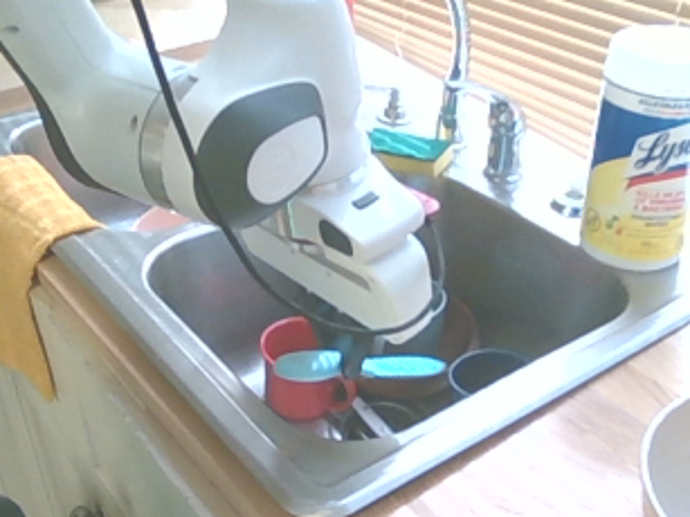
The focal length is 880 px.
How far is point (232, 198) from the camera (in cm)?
52.7
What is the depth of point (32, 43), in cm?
51.6
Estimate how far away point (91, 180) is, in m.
0.593
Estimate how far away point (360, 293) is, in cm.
66.3
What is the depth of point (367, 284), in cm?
65.4
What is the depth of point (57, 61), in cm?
53.4
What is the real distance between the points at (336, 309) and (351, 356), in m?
0.052
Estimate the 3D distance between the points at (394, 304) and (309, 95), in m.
0.164
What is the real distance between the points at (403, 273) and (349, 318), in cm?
9.7
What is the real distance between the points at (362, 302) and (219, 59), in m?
0.214
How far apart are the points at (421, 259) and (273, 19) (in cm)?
19.8
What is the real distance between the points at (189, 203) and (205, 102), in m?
0.061
